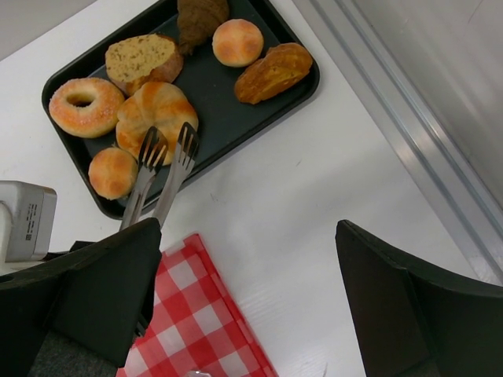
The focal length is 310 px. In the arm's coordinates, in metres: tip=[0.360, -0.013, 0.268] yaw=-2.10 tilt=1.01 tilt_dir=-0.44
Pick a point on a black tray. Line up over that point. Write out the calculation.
Black tray: pixel (229, 122)
Going straight down, the gripper lands at: (283, 227)
Error right in the picture ~ -0.072 m
Error up in the picture ~ 0.142 m
Picture right, in the arm's axes = (cos(yaw), sin(yaw)) = (cos(-2.10), sin(-2.10)) = (-0.505, -0.863)
Picture up, in the arm's axes = (-sin(yaw), cos(yaw)) = (0.863, -0.505)
Move = error right * picture right + error up * picture up = -0.072 * (-0.505, -0.863) + 0.142 * (0.863, -0.505) = (0.159, -0.010) m
Goal = tip + move = (0.360, -0.013) + (0.159, -0.010) = (0.519, -0.023) m
Length of the move = sqrt(0.159**2 + (-0.010)**2) = 0.159 m
Lined up before moving (within 0.02 m)? 0.159 >= 0.02, so no
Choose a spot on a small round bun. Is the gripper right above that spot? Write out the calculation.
Small round bun: pixel (238, 39)
Going straight down, the gripper lands at: (283, 227)
Error right in the picture ~ -0.052 m
Error up in the picture ~ 0.238 m
Picture right, in the arm's axes = (cos(yaw), sin(yaw)) = (cos(-2.10), sin(-2.10)) = (-0.505, -0.863)
Picture up, in the arm's axes = (-sin(yaw), cos(yaw)) = (0.863, -0.505)
Move = error right * picture right + error up * picture up = -0.052 * (-0.505, -0.863) + 0.238 * (0.863, -0.505) = (0.232, -0.075) m
Goal = tip + move = (0.360, -0.013) + (0.232, -0.075) = (0.592, -0.088) m
Length of the move = sqrt(0.232**2 + (-0.075)**2) = 0.244 m
Lined up (within 0.02 m)? 0.244 >= 0.02, so no
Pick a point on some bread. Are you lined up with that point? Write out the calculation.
Bread: pixel (137, 60)
Going straight down, the gripper lands at: (283, 227)
Error right in the picture ~ -0.197 m
Error up in the picture ~ 0.226 m
Picture right, in the arm's axes = (cos(yaw), sin(yaw)) = (cos(-2.10), sin(-2.10)) = (-0.505, -0.863)
Picture up, in the arm's axes = (-sin(yaw), cos(yaw)) = (0.863, -0.505)
Move = error right * picture right + error up * picture up = -0.197 * (-0.505, -0.863) + 0.226 * (0.863, -0.505) = (0.295, 0.056) m
Goal = tip + move = (0.360, -0.013) + (0.295, 0.056) = (0.655, 0.043) m
Length of the move = sqrt(0.295**2 + 0.056**2) = 0.300 m
Lined up (within 0.02 m)? 0.300 >= 0.02, so no
